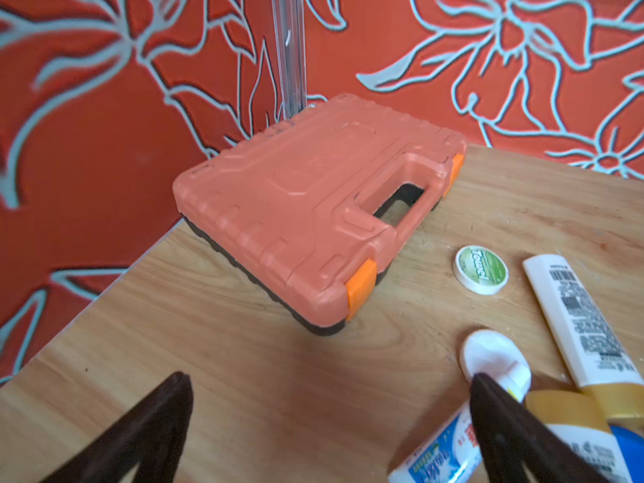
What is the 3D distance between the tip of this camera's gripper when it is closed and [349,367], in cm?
10.7

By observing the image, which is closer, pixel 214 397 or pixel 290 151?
pixel 214 397

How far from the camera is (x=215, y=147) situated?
1.149ft

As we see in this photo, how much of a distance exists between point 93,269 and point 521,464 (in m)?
0.315

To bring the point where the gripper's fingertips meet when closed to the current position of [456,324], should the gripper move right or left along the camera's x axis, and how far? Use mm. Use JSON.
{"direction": "right", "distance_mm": 105}

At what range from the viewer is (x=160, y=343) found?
0.687 feet

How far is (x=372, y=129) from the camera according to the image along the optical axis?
30.1cm

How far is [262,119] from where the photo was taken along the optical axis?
41.4 cm

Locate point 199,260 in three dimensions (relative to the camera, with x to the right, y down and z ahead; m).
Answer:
(-0.114, 0.016, 0.259)

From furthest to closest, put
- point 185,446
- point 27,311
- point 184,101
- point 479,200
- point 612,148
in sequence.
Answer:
point 612,148 > point 479,200 > point 184,101 > point 27,311 > point 185,446

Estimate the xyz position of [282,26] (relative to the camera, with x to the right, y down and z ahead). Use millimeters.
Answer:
(-56, -289, 384)

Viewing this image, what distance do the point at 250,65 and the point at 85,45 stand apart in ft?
0.646

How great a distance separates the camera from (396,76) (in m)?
0.409

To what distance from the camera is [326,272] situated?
17.8 centimetres

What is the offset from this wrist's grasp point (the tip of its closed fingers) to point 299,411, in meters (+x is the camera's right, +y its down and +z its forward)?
(-0.019, 0.055, 0.083)

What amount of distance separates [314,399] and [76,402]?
0.155 metres

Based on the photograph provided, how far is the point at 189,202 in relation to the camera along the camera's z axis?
0.224m

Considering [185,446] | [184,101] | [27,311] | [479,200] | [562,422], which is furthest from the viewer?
[479,200]

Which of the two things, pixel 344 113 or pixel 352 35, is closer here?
pixel 344 113

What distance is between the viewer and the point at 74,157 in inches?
8.73

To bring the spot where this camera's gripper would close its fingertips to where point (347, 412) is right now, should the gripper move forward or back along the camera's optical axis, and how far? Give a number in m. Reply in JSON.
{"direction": "forward", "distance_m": 0.082}

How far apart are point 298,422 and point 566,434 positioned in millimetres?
158

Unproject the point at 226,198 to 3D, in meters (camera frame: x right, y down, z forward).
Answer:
(-0.077, -0.033, 0.222)

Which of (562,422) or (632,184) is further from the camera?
(632,184)

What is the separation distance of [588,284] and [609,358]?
9.0 centimetres

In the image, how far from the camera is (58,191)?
219 millimetres

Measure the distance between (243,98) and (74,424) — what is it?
349 mm
